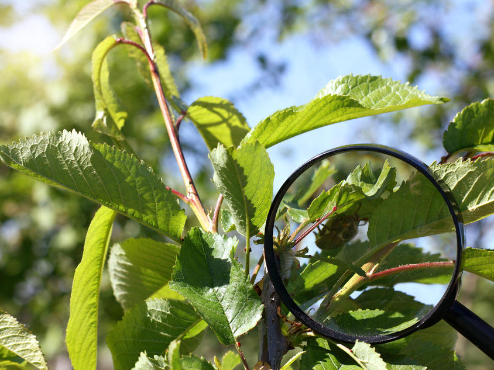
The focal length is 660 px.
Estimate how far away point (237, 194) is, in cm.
24.2
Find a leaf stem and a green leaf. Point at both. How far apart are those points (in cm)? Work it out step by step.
Leaf stem: at (170, 124), depth ≈ 30.7 cm
Green leaf: at (340, 106), depth ≈ 25.6 cm
Gap in the image plane ≈ 7.0 cm
Depth gap = 30.7 - 25.6 = 5.1 cm
Distance = sqrt(gap in the image plane^2 + depth gap^2) = sqrt(7.0^2 + 5.1^2) = 8.7 cm
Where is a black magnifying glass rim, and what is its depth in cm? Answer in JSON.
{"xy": [380, 338], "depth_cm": 23.4}
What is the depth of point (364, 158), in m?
0.254
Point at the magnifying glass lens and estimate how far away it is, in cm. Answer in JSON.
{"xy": [364, 244], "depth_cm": 25.3}
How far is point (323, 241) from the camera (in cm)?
25.9
